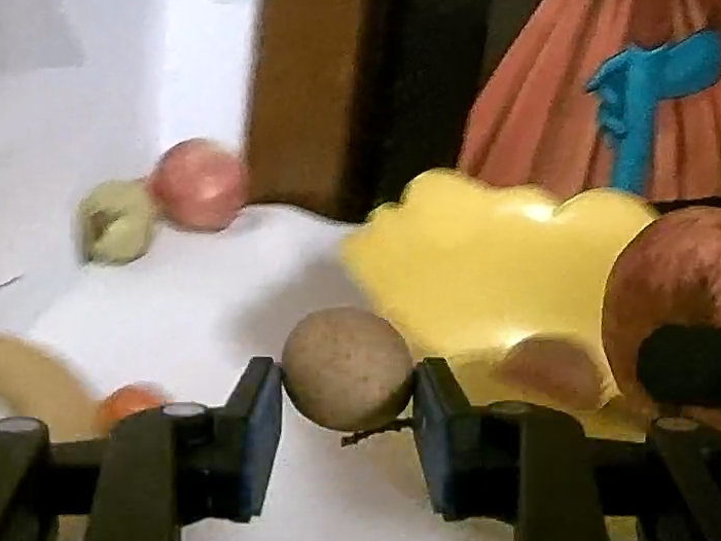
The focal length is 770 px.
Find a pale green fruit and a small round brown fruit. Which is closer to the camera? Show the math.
Pale green fruit: pixel (116, 220), depth: about 45.3 cm
Small round brown fruit: pixel (348, 368), depth: about 13.8 cm
Depths: 13.8 < 45.3
Closer: small round brown fruit
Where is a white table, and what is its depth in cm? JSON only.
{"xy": [236, 301], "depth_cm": 45.4}
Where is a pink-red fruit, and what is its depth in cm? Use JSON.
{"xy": [196, 184], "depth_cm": 51.2}
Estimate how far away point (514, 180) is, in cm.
89.8
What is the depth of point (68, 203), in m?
0.44
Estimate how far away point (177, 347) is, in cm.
40.0
